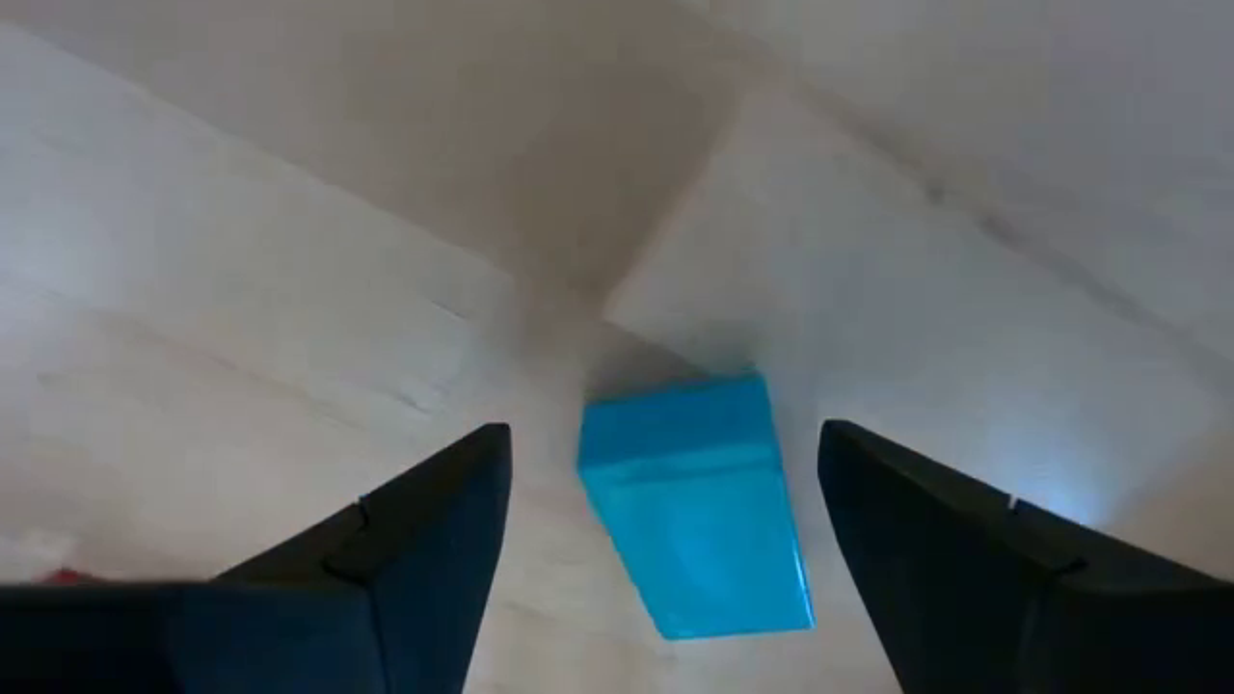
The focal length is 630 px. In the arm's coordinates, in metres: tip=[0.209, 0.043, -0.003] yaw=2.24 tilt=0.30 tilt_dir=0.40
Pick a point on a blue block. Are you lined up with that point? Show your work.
Blue block: pixel (679, 450)
Going straight down, the gripper lands at: (674, 449)
Offset right in the image ≈ 0.000 m
Offset up in the image ≈ 0.004 m
Image right, in the arm's axes = (cos(yaw), sin(yaw)) = (cos(2.24), sin(2.24)) = (-0.620, 0.784)
Image up, in the arm's axes = (-sin(yaw), cos(yaw)) = (-0.784, -0.620)
Move = offset right · image right + offset up · image up = 0.000 · (-0.620, 0.784) + 0.004 · (-0.784, -0.620) = (-0.003, -0.002) m
Target = tip + move = (0.209, 0.043) + (-0.003, -0.002) = (0.206, 0.041) m
Length of the move = √((-0.003)² + (-0.002)²) = 0.004 m
Lined up (within 0.02 m)? 0.004 < 0.02, so yes
